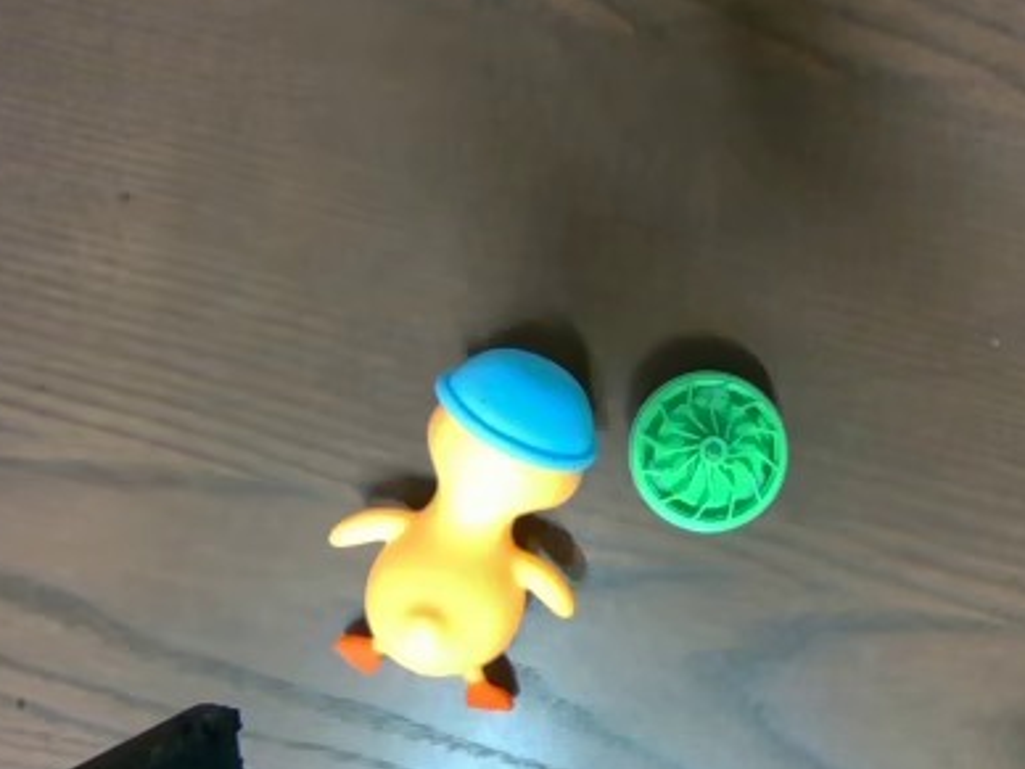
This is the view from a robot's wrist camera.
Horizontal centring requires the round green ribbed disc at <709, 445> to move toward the left.
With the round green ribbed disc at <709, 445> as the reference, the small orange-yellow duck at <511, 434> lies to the left in the picture.
